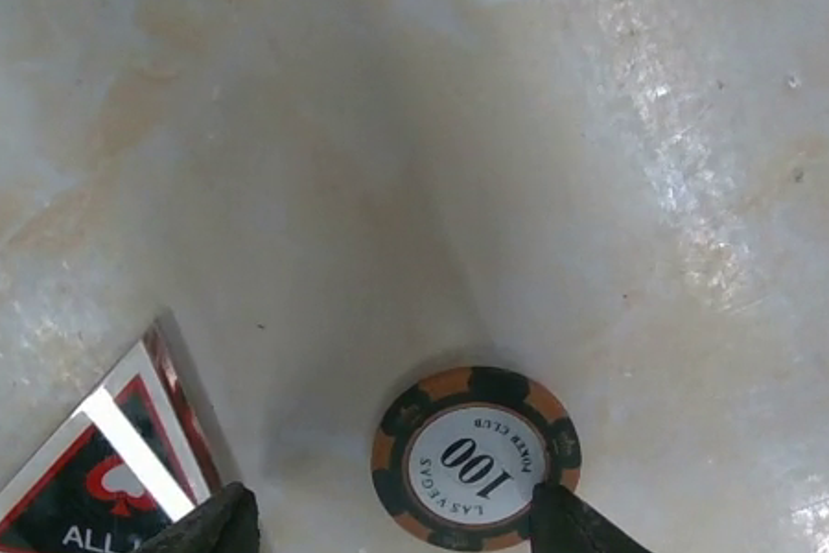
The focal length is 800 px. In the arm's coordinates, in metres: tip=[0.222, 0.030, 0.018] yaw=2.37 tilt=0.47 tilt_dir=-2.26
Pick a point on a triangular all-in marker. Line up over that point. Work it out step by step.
Triangular all-in marker: at (107, 474)
Spot straight below the gripper: (400, 477)
Offset right in the picture ≈ -0.057 m
Offset up in the picture ≈ 0.000 m
Picture right, in the arm's axes = (cos(yaw), sin(yaw)) = (cos(2.37), sin(2.37)) = (-0.717, 0.697)
Picture up, in the arm's axes = (-sin(yaw), cos(yaw)) = (-0.697, -0.717)
Move = offset right · picture right + offset up · picture up = -0.057 · (-0.717, 0.697) + 0.000 · (-0.697, -0.717) = (0.041, -0.040) m
Target = tip + move = (0.222, 0.030) + (0.041, -0.040) = (0.263, -0.010) m
Length of the move = √(0.041² + (-0.040)²) = 0.057 m
Lined up before moving (within 0.02 m)? 0.057 ≥ 0.02, so no
